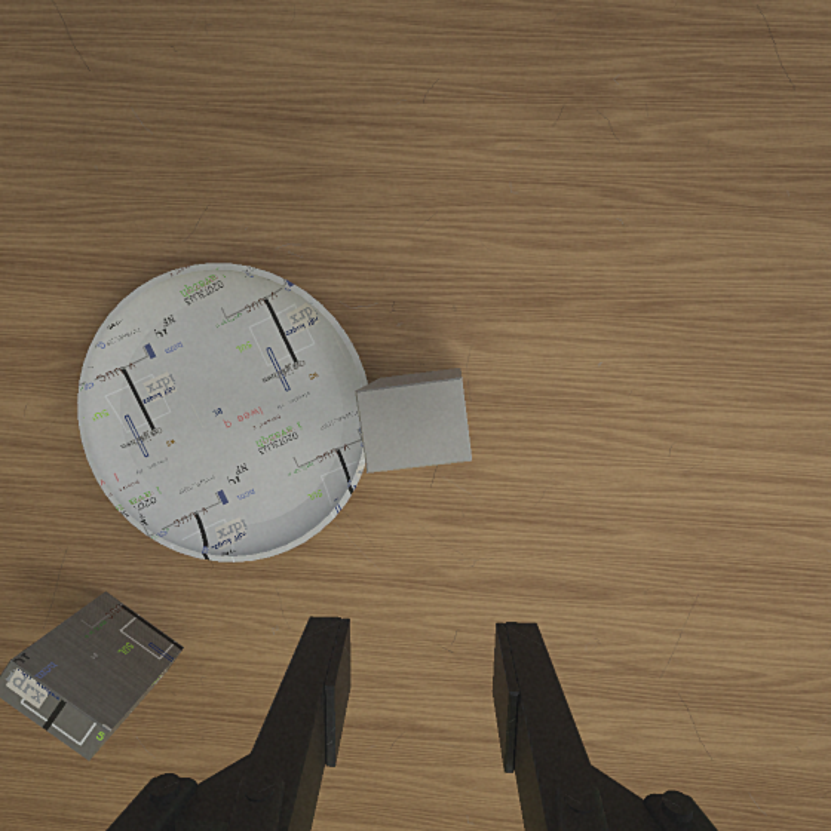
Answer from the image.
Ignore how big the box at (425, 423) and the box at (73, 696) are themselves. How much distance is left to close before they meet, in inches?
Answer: 7.3 in
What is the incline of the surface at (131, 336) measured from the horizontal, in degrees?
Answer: 24 degrees
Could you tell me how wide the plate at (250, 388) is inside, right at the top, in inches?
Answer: 6.5 in
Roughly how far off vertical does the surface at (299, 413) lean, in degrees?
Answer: 90 degrees
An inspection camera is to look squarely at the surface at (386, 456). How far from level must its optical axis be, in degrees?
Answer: 90 degrees
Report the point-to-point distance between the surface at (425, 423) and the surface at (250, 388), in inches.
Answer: 5.4 in
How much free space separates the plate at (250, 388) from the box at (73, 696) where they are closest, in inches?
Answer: 2.2 in
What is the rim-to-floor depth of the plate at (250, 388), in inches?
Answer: 0.5 in
